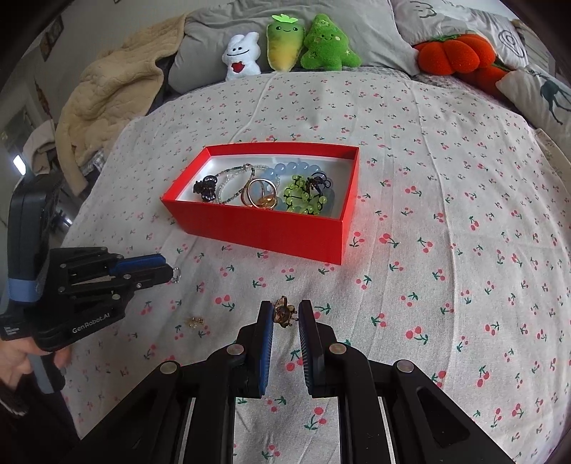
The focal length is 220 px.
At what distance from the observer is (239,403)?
0.419ft

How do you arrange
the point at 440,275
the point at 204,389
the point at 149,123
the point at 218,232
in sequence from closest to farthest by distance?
the point at 204,389, the point at 440,275, the point at 218,232, the point at 149,123

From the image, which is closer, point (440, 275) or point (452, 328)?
point (452, 328)

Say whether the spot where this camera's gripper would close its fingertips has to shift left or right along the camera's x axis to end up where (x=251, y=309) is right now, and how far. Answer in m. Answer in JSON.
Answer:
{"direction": "left", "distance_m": 0.029}

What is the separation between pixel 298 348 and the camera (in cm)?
14.8

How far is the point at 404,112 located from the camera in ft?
0.902

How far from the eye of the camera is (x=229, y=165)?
226mm

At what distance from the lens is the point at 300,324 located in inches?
4.12

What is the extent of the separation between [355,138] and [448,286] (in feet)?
0.722

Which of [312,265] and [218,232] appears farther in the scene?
[218,232]

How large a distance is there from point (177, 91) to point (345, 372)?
1.009m

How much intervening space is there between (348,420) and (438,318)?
5.22 inches

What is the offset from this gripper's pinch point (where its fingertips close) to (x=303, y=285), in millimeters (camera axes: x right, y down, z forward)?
(12, -9, 44)

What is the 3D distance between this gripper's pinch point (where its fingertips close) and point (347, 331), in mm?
50

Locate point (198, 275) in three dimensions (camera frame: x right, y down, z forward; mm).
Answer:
(-85, 23, 199)

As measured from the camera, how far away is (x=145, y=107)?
0.570m

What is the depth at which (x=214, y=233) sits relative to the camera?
0.210 m

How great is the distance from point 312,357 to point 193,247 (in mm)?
186

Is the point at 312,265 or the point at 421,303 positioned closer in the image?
the point at 421,303

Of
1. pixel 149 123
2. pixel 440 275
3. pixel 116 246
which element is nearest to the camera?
pixel 440 275

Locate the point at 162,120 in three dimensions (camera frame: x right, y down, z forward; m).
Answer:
(-0.328, -0.346, 0.439)

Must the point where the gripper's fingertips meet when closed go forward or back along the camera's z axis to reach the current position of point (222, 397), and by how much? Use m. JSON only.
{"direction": "back", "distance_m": 0.075}

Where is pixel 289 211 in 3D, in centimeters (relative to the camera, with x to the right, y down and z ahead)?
(0.2, -2.9, 15.9)

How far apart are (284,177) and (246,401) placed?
0.609ft

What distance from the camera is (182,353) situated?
0.518 ft

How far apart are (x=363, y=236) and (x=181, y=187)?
192mm

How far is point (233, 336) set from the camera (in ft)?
0.529
